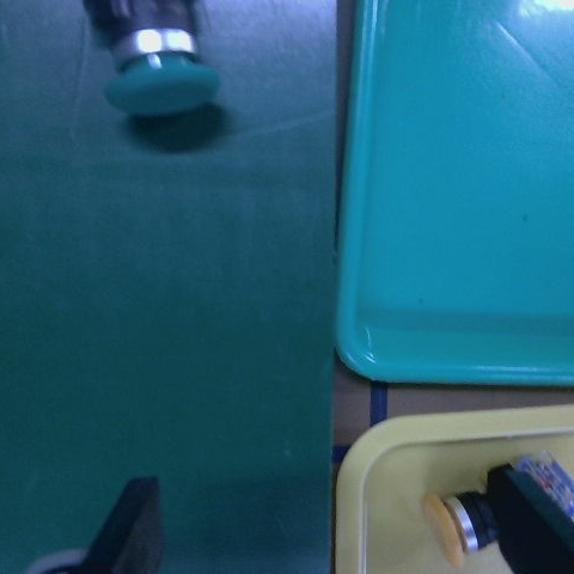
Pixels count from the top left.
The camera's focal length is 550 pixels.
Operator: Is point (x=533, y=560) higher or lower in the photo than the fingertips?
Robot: Lower
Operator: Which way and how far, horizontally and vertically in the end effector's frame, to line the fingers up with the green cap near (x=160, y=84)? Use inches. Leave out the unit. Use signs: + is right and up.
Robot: (-2.1, 4.9)
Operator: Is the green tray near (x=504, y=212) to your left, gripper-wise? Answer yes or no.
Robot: No
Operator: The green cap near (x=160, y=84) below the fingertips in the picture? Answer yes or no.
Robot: No
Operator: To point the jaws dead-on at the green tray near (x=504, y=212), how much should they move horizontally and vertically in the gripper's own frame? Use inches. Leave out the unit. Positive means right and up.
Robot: (4.2, 3.4)
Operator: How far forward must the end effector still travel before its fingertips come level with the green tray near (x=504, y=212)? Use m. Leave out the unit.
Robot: 0.151
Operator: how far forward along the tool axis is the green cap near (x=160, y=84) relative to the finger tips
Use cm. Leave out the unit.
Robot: 4.0
